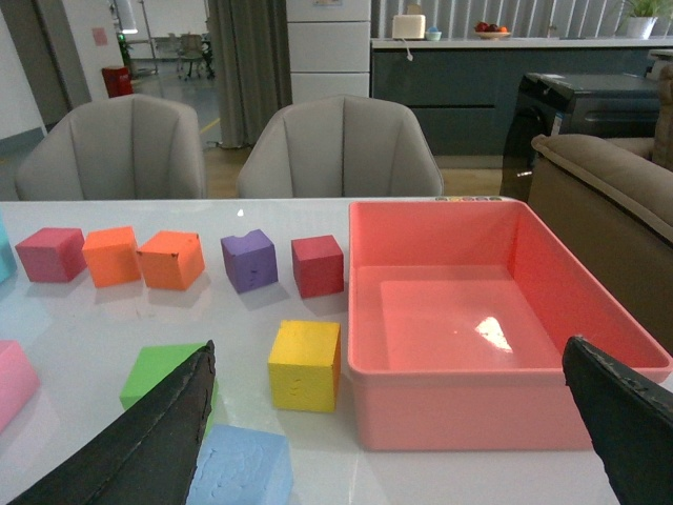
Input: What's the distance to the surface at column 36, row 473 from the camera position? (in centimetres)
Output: 35.9 cm.
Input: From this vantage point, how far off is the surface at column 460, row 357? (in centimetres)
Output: 47.2 cm.
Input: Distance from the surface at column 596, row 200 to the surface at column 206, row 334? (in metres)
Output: 1.342 m.
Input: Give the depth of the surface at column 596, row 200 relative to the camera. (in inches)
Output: 53.3 in.
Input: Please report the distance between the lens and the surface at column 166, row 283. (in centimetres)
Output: 58.2 cm.
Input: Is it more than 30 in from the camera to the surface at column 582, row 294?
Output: No.
